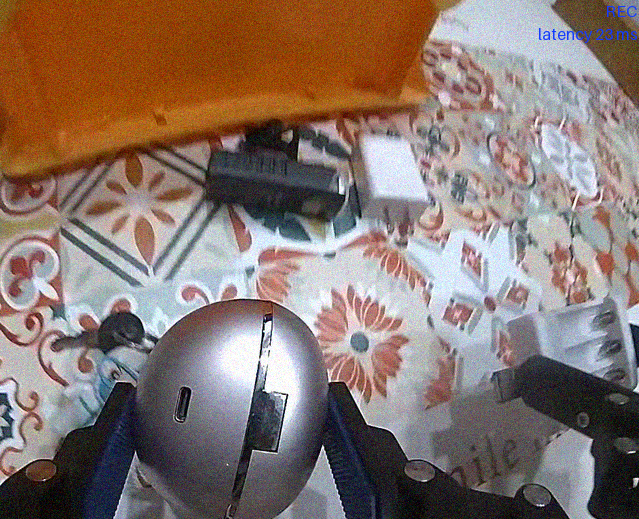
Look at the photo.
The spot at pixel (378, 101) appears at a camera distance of 26.8 cm.
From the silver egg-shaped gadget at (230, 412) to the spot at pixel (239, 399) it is 0.4 cm.
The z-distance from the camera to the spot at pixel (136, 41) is 16.5 cm.
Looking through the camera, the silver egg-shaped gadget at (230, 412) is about 9.1 cm away.
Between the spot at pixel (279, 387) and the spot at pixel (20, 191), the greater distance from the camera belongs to the spot at pixel (20, 191).
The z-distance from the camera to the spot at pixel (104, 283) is 18.4 cm.
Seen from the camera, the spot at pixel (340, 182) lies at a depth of 21.0 cm.
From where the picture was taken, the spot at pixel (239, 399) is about 9.3 cm away.
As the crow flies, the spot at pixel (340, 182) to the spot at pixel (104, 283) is 12.8 cm.
